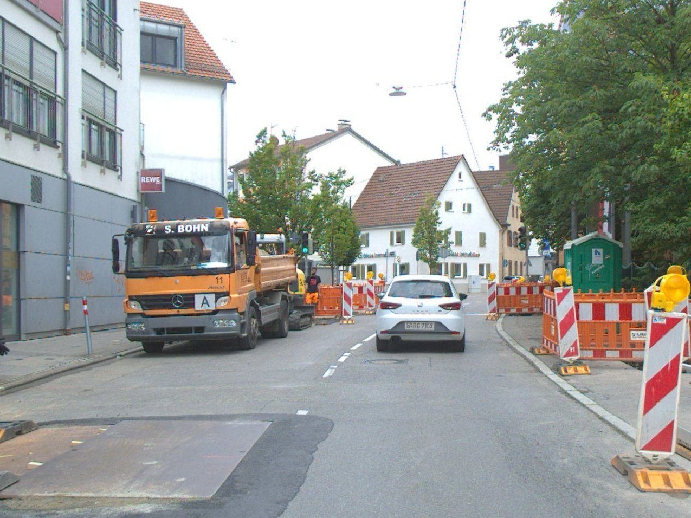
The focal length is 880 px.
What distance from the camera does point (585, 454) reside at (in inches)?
292

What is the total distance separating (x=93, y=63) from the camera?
23531 mm

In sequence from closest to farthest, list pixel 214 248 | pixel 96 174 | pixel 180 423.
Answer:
pixel 180 423, pixel 214 248, pixel 96 174

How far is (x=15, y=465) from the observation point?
20.5 ft

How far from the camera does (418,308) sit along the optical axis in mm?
16029

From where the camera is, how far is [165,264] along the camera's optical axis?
18329 mm

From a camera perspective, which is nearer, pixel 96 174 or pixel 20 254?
pixel 20 254

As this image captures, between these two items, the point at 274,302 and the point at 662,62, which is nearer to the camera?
the point at 662,62

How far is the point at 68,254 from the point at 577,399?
14549 mm

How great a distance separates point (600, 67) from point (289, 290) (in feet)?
29.8

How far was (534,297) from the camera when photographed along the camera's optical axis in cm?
3550

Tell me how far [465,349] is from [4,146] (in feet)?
33.7

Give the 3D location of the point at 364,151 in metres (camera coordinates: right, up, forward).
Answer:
(1.73, 9.15, 78.71)

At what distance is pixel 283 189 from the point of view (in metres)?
42.6

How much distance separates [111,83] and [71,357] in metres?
10.6

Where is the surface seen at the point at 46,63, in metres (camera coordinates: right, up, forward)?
(-6.90, 4.31, 20.79)

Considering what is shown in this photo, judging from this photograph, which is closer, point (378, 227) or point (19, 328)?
point (19, 328)

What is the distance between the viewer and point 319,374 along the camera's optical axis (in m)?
13.2

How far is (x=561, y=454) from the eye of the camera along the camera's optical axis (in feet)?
24.4

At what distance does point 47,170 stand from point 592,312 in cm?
1315

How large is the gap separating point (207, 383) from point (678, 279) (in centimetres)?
858

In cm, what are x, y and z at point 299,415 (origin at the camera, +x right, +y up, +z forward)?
(-48, -158, 931)

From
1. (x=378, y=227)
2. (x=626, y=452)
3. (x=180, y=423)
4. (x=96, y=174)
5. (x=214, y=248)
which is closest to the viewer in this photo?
(x=626, y=452)
